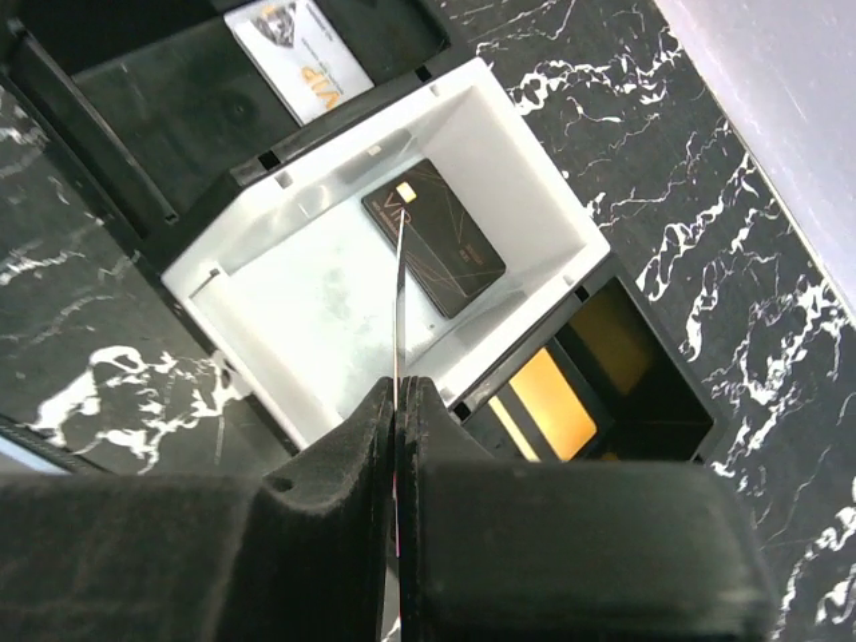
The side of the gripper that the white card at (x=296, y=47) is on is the left.
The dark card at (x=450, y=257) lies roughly 0.179 m from the fingertips.
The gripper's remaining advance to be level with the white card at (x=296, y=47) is 0.233 m.
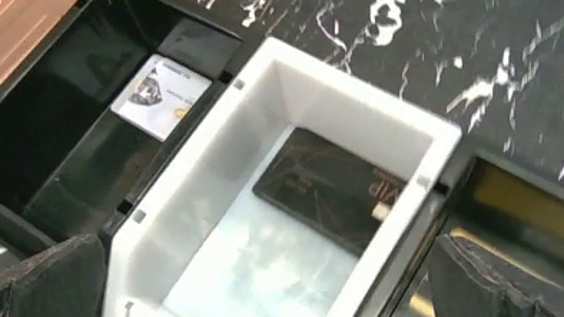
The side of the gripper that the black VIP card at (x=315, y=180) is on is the right.
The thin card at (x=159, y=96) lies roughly 0.272 m from the fingertips.
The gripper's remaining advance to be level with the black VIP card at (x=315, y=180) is 0.145 m.
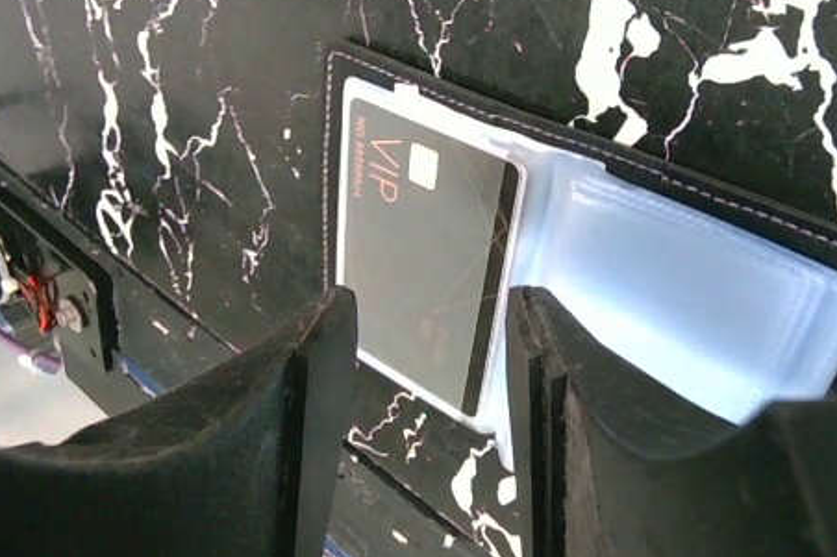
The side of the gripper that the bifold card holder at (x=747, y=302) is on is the right.
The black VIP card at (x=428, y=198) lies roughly 0.047 m from the fingertips.
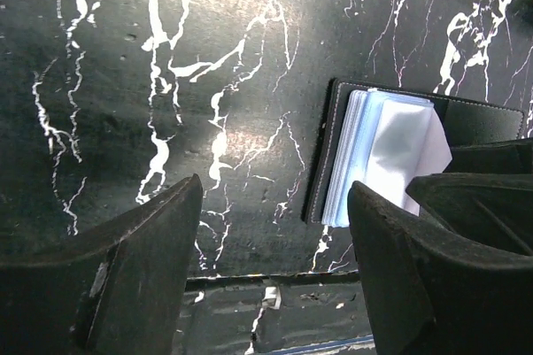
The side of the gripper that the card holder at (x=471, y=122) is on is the right.
